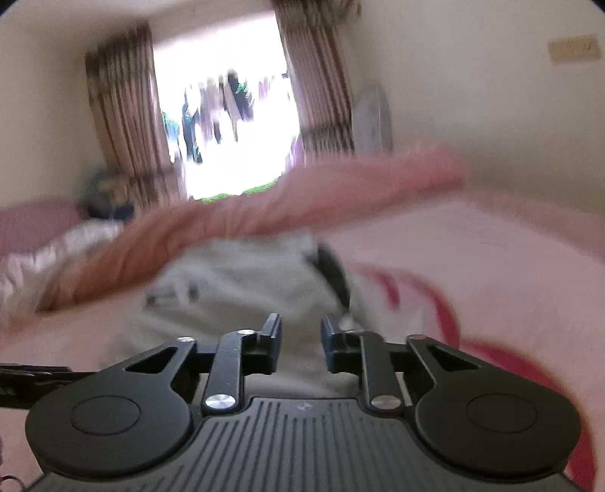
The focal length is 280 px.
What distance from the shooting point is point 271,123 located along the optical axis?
9.302 feet

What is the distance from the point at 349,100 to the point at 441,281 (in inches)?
94.42

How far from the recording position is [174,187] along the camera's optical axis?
2.147 metres

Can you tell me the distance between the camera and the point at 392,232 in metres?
0.516

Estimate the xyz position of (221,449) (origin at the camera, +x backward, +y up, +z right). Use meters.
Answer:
(-0.040, -0.036, -0.016)

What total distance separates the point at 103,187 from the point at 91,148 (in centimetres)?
55.0

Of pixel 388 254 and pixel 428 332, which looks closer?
pixel 428 332

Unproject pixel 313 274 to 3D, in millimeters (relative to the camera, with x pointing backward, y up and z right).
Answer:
(-299, -25, 8)

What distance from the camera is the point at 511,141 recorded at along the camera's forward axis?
3.224 feet

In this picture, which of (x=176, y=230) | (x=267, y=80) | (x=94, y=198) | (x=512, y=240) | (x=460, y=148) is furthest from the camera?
(x=267, y=80)

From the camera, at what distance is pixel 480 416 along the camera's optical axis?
0.044 metres

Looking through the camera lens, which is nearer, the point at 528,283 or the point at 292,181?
the point at 528,283

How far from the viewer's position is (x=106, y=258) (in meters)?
0.645

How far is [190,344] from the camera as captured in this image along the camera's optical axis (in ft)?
0.259

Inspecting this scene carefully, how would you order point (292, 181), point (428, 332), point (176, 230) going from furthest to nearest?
point (292, 181) → point (176, 230) → point (428, 332)

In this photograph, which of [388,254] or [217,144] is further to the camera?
[217,144]

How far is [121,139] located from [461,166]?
8.396 feet

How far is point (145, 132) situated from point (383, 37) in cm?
209.8

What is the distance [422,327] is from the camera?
258 mm

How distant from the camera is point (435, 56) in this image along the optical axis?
1.236 meters

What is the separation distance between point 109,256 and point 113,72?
2.382 metres

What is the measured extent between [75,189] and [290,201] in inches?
91.94

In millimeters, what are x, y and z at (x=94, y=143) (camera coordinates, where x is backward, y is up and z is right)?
(-2047, 1074, -2109)
